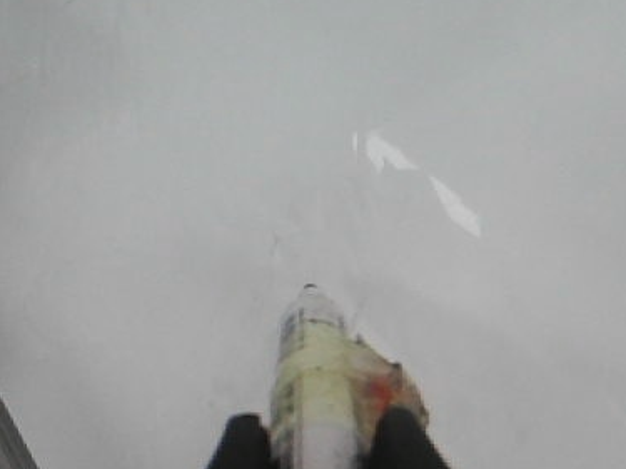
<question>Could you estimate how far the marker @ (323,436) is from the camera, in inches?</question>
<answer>4.4 in</answer>
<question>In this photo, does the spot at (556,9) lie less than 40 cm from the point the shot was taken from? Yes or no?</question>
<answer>yes</answer>
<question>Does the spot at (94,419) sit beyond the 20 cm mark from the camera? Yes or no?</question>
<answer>yes</answer>
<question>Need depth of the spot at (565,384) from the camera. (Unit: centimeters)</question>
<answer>18.5 cm</answer>
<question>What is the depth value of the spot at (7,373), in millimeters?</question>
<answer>303 mm</answer>
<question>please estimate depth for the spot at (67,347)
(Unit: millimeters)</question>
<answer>285 mm</answer>
